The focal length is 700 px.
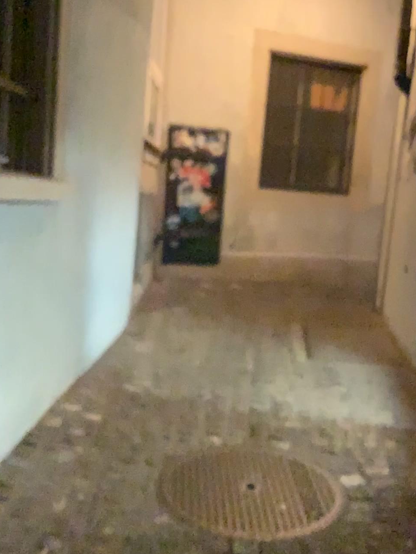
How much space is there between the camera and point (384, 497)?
101 inches

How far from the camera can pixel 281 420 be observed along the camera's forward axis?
3.29 metres

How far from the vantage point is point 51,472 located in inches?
103

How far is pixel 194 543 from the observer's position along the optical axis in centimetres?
222

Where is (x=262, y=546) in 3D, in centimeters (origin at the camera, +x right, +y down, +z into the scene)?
(17, 87, 221)

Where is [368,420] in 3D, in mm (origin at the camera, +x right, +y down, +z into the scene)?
(773, 692, 3318)

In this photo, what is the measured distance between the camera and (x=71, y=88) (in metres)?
3.18

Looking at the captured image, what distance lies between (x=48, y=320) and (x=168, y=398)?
0.72 metres

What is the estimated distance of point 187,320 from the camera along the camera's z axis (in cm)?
492

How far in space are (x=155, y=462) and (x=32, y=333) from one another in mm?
750

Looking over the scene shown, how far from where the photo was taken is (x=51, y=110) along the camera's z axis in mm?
2998

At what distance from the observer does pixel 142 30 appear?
4385 millimetres

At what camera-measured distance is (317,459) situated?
9.48 feet

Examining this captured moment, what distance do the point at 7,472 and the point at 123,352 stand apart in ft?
5.19

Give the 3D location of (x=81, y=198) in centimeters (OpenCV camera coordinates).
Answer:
(-63, -39, 353)
